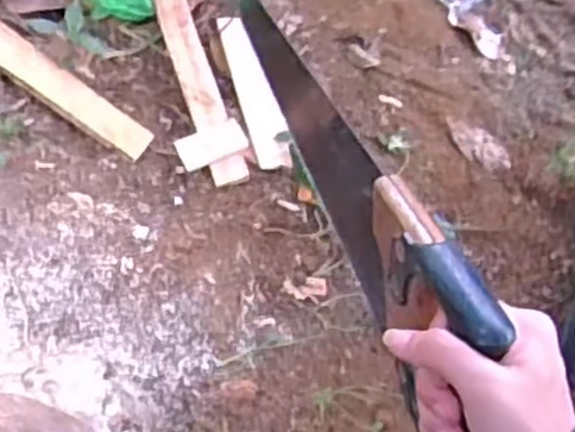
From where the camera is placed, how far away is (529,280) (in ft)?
3.176

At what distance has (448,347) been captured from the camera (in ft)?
1.294

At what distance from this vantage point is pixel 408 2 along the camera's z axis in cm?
115.7

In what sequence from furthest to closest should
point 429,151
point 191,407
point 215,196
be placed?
point 429,151 > point 215,196 > point 191,407

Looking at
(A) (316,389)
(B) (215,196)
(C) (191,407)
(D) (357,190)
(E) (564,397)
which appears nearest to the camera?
(E) (564,397)

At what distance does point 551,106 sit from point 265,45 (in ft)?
1.840

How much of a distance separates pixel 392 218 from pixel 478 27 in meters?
0.793

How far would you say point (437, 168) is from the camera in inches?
38.45

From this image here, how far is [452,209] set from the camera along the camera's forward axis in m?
0.962

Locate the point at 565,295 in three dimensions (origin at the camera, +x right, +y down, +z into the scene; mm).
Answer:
(342, 98, 991)

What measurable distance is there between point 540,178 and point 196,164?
0.439 m

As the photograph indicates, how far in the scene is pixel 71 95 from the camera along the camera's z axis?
87.6 centimetres

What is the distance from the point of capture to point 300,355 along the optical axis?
31.08 inches

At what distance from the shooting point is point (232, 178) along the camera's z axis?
0.890 meters

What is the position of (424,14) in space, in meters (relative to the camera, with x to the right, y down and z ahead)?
(0.191, -0.275, 1.158)

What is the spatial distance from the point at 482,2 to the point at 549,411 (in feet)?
3.154

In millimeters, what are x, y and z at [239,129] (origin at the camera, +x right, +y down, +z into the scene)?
(-52, -93, 913)

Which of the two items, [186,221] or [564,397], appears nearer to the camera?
[564,397]

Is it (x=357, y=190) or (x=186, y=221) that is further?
(x=186, y=221)

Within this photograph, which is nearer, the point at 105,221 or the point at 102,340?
the point at 102,340

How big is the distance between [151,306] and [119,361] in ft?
0.202

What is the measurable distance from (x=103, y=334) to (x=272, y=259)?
0.671 feet

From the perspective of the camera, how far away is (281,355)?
2.563ft
